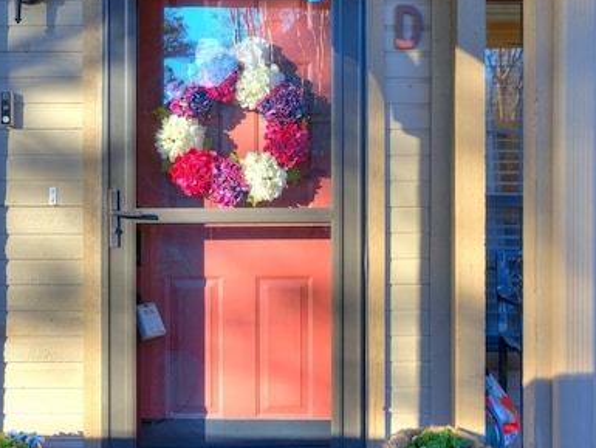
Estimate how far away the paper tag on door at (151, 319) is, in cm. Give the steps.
Edges: (149, 302), (149, 340)
Actual span: about 14.7 cm
Span in the image = 340 - 302 = 38 px
Focal length: about 710 px
Distance = focal length * actual span / span in the image = 710 * 14.7 / 38 = 274.7 cm
